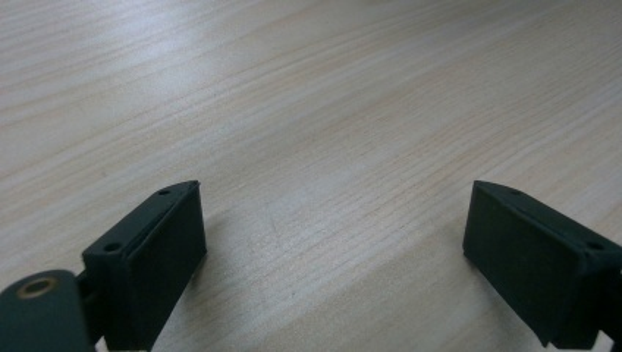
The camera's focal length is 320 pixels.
measured depth of the point at (430,277) ... 9.8 centimeters.
3D distance between the point at (371,204) and the point at (361,295) ... 3.0 centimeters.
the point at (361,295) depth ... 9.5 centimeters.
the point at (357,297) to the point at (608,178) straight line ... 10.4 centimeters.
the point at (502,132) observed depth ... 12.5 centimeters.
depth reading for the point at (371,204) ... 11.0 centimeters.
